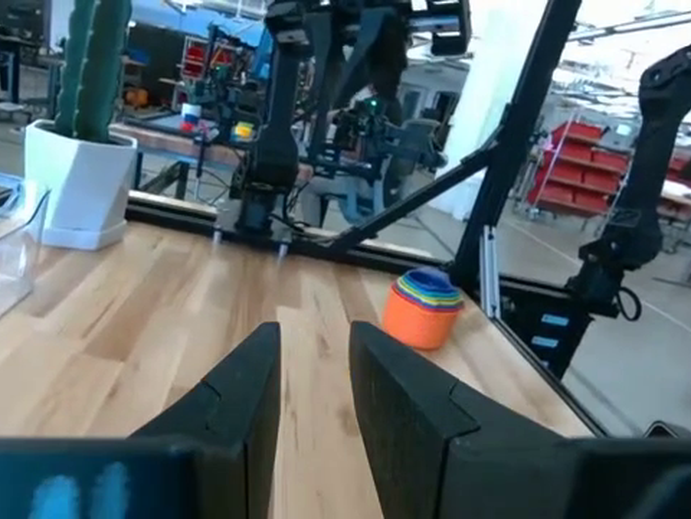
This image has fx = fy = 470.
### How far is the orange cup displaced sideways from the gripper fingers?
151 millimetres right

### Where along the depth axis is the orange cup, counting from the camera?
529 millimetres

